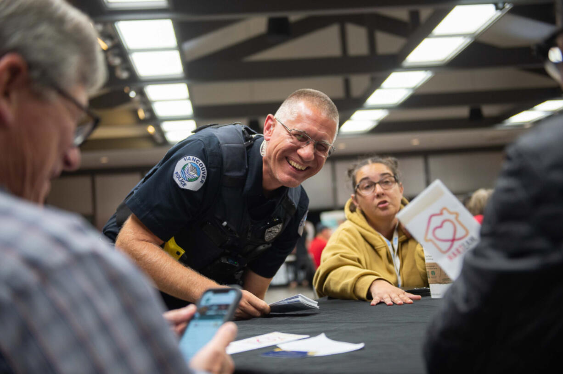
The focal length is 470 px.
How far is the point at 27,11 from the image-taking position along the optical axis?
60 cm

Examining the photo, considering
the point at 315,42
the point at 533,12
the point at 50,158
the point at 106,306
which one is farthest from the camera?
the point at 315,42

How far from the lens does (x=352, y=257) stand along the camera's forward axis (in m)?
2.14

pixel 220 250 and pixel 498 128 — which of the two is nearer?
pixel 220 250

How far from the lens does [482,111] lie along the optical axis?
8.23m

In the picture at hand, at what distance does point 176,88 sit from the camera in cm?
498

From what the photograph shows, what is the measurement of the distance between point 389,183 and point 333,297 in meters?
0.67

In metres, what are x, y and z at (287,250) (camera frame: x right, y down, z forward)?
(0.03, 0.29, 2.12)

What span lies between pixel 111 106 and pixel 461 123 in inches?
222

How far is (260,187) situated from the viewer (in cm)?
185

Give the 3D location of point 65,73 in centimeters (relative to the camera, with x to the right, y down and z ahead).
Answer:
(-28, -15, 62)

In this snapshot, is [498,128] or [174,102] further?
[498,128]

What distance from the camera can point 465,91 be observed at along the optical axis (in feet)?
23.8

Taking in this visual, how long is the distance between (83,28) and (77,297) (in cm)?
39

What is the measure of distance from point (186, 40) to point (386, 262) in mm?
4180

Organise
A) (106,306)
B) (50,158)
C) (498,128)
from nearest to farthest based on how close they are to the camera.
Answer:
(106,306) → (50,158) → (498,128)

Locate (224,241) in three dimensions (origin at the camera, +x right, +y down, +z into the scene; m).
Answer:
(-0.21, 0.21, 1.79)

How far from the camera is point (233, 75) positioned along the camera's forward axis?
4988 mm

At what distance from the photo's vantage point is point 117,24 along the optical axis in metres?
3.46

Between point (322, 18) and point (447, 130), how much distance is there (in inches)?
129

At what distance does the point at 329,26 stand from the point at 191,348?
20.6 ft

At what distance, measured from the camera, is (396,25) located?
19.9 feet

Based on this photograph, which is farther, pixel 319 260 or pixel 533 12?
pixel 319 260
